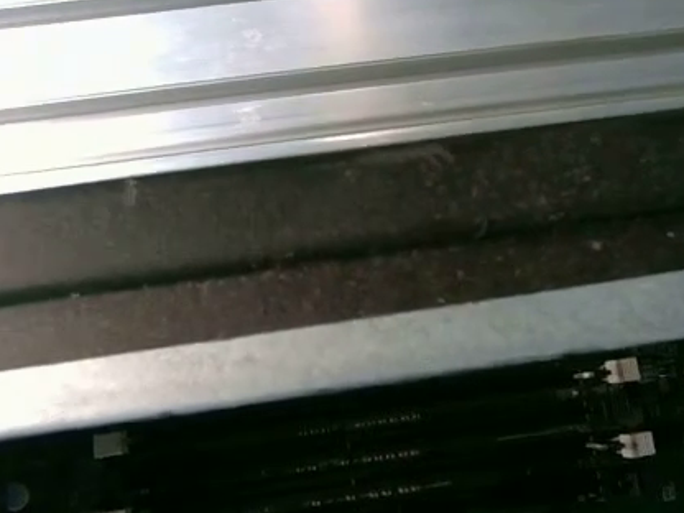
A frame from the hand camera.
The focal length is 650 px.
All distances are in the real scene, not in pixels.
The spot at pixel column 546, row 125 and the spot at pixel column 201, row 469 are 16.5 cm apart.
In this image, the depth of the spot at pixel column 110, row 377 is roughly 5.0 cm.
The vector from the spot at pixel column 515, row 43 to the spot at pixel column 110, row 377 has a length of 22.2 cm.
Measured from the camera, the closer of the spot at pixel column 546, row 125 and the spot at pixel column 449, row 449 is the spot at pixel column 546, row 125.
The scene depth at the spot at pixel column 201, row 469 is 18.9 cm.
